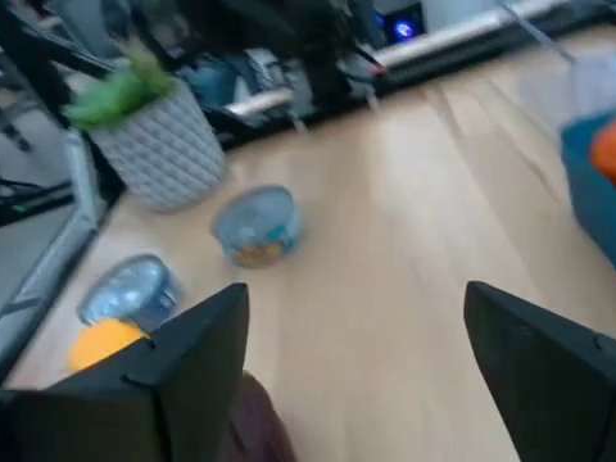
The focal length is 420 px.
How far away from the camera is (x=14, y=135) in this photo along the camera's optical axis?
3.852m

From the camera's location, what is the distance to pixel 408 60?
59.9 cm

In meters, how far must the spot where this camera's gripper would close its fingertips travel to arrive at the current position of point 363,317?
0.204

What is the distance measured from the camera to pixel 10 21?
527mm

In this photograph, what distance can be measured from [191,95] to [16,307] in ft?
1.074

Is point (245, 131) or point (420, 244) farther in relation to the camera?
point (245, 131)

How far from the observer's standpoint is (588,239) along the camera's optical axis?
284mm

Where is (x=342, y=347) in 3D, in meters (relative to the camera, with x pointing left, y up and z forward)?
(-0.024, -0.082, 0.293)

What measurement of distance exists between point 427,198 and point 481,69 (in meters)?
0.269

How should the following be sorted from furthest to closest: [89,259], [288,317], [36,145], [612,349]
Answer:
1. [36,145]
2. [89,259]
3. [288,317]
4. [612,349]

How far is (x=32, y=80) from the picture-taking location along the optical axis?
1.865 ft

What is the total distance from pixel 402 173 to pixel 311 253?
13.1cm

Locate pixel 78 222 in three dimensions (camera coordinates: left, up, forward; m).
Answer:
(0.333, 0.012, 0.616)

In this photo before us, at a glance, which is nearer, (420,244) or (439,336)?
(439,336)

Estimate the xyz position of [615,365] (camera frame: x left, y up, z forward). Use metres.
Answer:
(-0.047, -0.021, 0.062)

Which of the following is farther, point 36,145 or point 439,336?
point 36,145

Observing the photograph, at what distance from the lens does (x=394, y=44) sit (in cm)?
226.1

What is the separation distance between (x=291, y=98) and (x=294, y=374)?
1.482ft

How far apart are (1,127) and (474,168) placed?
178.98 inches

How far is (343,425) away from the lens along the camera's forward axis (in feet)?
0.821

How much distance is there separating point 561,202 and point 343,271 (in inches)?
7.13

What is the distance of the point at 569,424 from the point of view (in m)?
0.068

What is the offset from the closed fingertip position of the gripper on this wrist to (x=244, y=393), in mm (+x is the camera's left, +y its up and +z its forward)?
(49, -71, 121)

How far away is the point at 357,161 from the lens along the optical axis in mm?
478

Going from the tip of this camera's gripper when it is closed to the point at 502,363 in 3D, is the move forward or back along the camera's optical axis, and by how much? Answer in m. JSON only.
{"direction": "back", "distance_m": 0.021}

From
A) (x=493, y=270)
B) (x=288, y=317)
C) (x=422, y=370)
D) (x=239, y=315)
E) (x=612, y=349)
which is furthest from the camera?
(x=288, y=317)

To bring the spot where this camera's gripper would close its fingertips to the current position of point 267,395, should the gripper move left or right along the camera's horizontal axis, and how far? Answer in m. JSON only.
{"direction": "left", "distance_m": 0.037}
